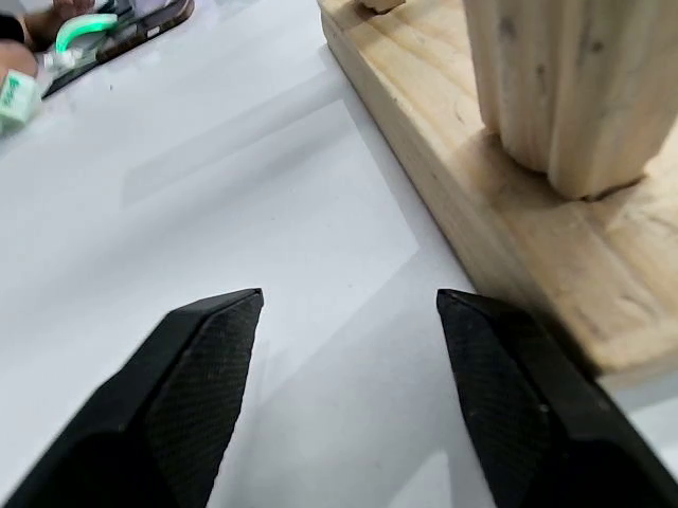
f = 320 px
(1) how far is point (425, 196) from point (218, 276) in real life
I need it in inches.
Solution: 3.7
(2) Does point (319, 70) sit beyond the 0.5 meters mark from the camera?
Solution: No.
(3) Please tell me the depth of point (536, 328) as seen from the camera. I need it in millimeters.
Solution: 62
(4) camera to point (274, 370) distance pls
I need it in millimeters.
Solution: 111
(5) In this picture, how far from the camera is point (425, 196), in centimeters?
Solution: 12.7
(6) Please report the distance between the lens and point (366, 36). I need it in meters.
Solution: 0.164
